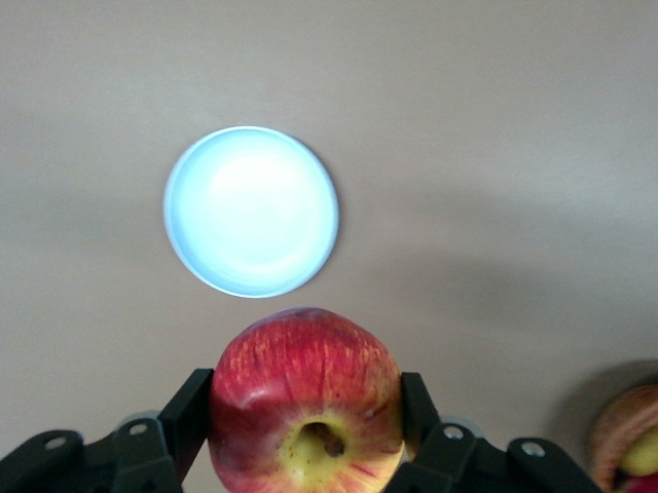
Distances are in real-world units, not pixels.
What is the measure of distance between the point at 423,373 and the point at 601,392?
0.754 ft

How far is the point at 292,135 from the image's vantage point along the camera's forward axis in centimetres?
46.0

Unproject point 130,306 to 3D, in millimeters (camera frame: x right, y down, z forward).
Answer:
(-265, 73, 520)

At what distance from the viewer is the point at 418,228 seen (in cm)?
47.6

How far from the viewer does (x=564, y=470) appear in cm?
9.4

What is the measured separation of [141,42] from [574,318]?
60.8 cm

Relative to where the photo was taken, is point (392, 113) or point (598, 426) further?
point (598, 426)

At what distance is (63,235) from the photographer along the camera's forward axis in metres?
0.505

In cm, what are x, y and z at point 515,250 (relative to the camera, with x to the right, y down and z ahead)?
(21.9, -0.1, 47.5)

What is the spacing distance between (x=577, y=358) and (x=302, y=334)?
0.498 m

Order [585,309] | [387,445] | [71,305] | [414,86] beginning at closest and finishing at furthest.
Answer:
1. [387,445]
2. [414,86]
3. [585,309]
4. [71,305]

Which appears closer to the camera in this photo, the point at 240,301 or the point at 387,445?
the point at 387,445

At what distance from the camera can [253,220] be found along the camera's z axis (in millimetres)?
476

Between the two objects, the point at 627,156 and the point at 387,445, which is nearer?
the point at 387,445

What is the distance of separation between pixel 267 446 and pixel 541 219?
0.445m

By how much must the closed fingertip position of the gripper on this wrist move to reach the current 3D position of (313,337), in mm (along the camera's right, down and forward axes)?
(4, -34, -33)

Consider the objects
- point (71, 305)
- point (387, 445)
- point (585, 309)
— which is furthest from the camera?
point (71, 305)

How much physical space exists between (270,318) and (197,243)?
0.364 metres

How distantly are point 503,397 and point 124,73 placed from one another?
61.3cm

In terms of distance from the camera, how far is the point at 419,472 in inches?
3.43

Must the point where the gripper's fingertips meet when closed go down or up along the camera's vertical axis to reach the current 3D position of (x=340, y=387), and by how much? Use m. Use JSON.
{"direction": "up", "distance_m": 0.020}

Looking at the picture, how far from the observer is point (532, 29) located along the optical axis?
42.3cm

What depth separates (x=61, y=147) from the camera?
1.574ft

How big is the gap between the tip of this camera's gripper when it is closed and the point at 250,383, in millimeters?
49

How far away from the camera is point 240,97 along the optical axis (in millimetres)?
455

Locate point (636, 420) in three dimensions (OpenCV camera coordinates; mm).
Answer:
(341, 190, 443)

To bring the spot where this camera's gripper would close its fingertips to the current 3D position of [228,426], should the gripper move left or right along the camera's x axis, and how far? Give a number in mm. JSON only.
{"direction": "left", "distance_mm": 22}
